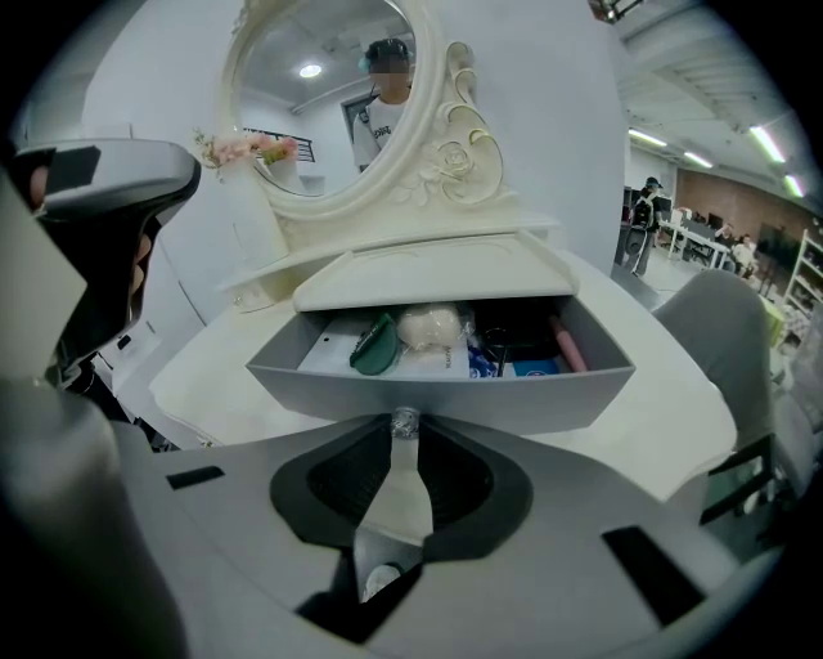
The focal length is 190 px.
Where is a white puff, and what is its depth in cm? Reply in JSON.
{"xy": [430, 328], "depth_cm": 14.4}
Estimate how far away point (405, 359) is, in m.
0.14
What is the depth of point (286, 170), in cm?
36.4
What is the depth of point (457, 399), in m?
0.10
